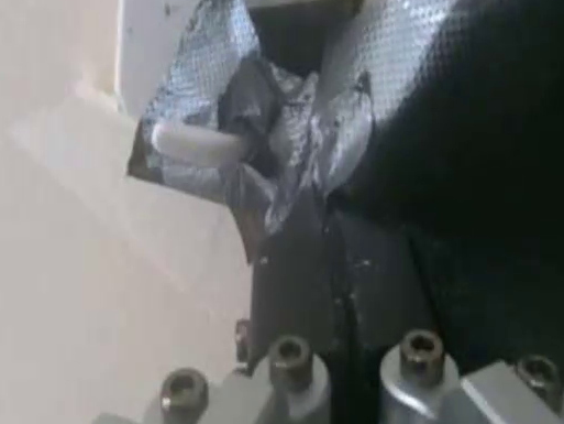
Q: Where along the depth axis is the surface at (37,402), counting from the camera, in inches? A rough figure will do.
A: The surface at (37,402) sits about 10 inches away.
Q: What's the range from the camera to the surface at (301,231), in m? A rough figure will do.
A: 0.13 meters.
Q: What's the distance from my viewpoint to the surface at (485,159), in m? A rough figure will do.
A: It's roughly 0.13 meters from the lens.
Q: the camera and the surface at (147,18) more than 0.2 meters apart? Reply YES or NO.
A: NO
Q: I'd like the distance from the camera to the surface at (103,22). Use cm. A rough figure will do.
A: The camera is 17 centimeters from the surface at (103,22).
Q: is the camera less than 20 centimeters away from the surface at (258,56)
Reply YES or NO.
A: YES
